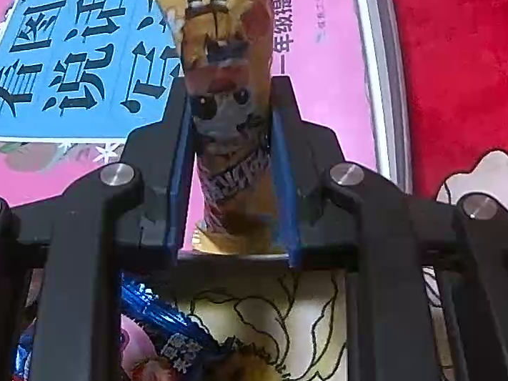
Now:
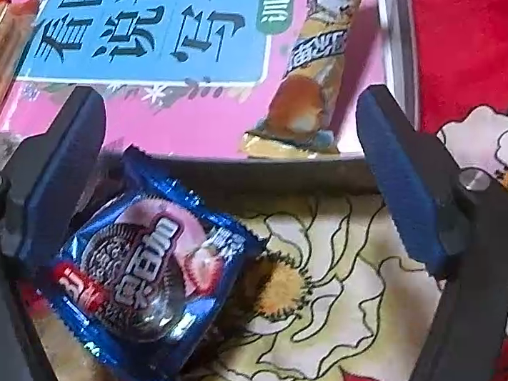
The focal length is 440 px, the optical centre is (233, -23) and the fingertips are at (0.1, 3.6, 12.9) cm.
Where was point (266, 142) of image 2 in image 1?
[215, 237]
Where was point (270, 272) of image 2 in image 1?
[243, 368]
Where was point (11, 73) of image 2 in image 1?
out of view
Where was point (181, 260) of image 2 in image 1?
[129, 373]
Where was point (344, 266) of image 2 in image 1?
[328, 361]
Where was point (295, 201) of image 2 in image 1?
[270, 284]
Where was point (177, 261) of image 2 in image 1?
[125, 373]
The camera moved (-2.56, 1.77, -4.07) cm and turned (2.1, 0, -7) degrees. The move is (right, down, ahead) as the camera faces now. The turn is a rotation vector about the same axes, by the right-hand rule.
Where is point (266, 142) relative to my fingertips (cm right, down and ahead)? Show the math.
Match in image 1: (215, 237)
Lens distortion: too large to triangulate
Depth ≈ 16.7 cm
Right of the camera ≈ 1.3 cm
Down from the camera ≈ 6.6 cm
Offset = (right, down, depth) − fingertips = (1.3, 6.6, 16.7) − (0.1, 3.6, 12.9) = (1.2, 3.0, 3.8) cm
Between the fingers? no
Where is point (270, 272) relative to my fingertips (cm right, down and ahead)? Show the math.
Match in image 1: (243, 368)
Lens distortion: too large to triangulate
Depth ≈ 13.4 cm
Right of the camera ≈ 1.3 cm
Down from the camera ≈ 10.8 cm
Offset = (right, down, depth) − fingertips = (1.3, 10.8, 13.4) − (0.1, 3.6, 12.9) = (1.2, 7.2, 0.5) cm
Between the fingers? no
